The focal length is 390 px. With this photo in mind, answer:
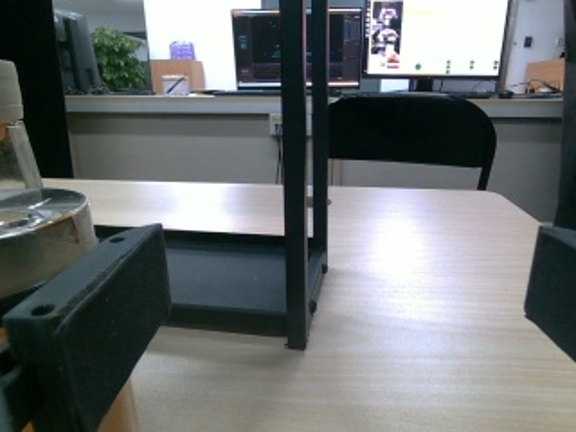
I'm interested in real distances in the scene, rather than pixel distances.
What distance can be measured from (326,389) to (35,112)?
1.589m

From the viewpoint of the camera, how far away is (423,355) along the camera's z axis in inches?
8.47

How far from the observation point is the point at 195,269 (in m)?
0.318

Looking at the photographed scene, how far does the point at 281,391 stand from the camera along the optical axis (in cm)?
18.9

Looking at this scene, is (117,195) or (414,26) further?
(414,26)

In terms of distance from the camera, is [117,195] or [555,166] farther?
[555,166]

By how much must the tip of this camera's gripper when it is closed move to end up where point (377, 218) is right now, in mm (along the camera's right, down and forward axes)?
(92, -3, 354)

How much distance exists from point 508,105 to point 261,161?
3.361ft

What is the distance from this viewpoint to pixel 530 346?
22.2cm

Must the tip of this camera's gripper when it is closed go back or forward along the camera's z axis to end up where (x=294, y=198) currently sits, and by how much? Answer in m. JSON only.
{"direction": "forward", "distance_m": 0.073}

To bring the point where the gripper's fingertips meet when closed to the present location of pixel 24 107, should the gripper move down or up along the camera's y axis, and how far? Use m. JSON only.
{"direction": "up", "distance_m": 0.384}

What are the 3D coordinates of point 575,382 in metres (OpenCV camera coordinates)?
(0.148, 0.086, 0.192)

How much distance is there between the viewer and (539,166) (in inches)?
60.59

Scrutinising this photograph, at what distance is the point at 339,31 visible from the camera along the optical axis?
1.833 metres

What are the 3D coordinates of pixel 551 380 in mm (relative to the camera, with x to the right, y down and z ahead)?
(136, 85, 193)

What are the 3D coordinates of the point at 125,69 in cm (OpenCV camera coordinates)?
(-183.1, -165.7, 452.8)

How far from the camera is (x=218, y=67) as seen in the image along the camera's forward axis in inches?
165.54

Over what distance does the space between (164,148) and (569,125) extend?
1.559m

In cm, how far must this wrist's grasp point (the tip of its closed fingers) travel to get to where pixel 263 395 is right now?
11.1

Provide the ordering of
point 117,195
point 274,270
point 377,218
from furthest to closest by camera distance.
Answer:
point 117,195, point 377,218, point 274,270

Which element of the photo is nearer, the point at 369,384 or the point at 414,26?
the point at 369,384

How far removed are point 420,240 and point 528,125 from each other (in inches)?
56.35

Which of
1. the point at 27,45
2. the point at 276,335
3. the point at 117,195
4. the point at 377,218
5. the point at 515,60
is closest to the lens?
the point at 276,335

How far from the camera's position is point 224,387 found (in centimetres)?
19.2

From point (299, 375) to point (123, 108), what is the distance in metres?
1.776

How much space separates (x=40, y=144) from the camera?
1.450 metres

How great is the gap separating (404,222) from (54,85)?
1.437 m
